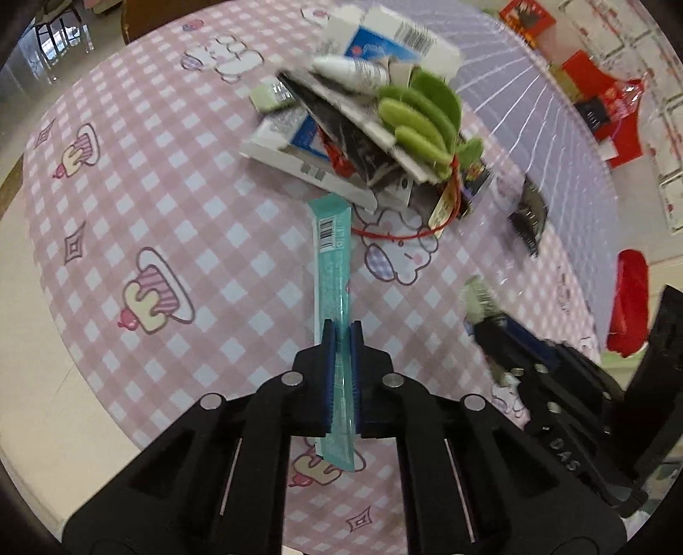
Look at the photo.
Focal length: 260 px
the point at (233,165) camera depth	14.5 cm.
range the point at (233,165) to the point at (450,397)	21.8 cm.
greater camera distance (the point at (187,349), the point at (532,207))	The point at (532,207).
the point at (474,262) distance from viewpoint	19.5 cm.
lens-to-point at (450,397) distance	16.5 cm.
the point at (302,280) depth estimate	14.7 cm.
direct distance the point at (474,262)–the point at (136,241)	23.9 cm.
the point at (136,241) depth value	11.8 cm.
